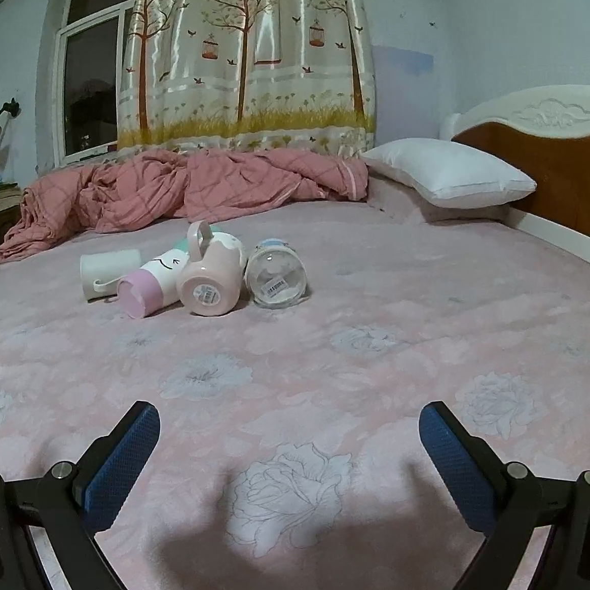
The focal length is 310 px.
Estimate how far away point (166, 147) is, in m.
1.217
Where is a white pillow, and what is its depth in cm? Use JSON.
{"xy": [452, 174], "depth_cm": 73.2}
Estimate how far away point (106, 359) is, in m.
0.306
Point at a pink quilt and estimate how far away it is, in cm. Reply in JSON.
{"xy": [289, 499], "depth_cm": 15.9}
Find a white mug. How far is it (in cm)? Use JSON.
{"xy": [100, 270], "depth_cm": 44.8}
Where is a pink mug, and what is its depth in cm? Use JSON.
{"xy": [210, 282], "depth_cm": 37.4}
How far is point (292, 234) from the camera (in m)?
0.757
